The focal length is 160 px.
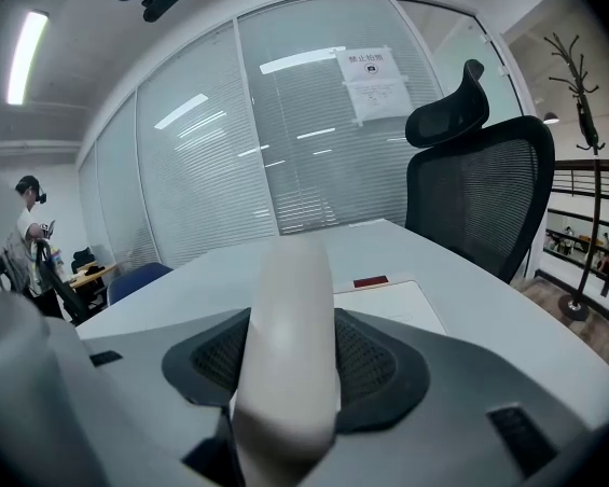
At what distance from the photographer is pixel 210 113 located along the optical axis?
69.1 cm

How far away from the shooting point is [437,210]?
0.411 m

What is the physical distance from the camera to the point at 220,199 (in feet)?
2.769

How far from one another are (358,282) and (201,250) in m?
1.087

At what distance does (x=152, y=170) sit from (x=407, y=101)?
1661 mm

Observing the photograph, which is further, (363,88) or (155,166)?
(155,166)

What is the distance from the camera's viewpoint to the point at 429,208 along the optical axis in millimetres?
445

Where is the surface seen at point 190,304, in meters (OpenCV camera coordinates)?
(-0.268, 0.149, 0.326)

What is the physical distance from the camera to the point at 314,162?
0.739m

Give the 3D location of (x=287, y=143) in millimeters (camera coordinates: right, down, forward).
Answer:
(-82, -497, 725)

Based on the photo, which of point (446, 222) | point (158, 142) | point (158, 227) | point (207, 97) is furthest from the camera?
point (158, 227)

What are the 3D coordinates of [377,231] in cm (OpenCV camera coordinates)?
(28.0, -4.5, 59.6)

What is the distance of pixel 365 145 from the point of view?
68.4 centimetres

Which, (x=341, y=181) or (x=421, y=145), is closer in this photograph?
(x=421, y=145)

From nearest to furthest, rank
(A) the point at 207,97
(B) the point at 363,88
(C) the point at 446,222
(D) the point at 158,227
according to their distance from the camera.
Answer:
(C) the point at 446,222, (B) the point at 363,88, (A) the point at 207,97, (D) the point at 158,227

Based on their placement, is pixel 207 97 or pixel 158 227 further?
pixel 158 227

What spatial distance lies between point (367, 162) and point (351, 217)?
0.280 m

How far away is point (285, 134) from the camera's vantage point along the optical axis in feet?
2.327

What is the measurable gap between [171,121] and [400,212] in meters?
1.515

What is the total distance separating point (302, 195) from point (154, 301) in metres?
0.738

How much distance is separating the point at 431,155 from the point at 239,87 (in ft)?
3.226

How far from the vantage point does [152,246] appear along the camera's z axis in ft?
3.404

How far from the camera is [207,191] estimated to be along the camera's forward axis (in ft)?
2.746
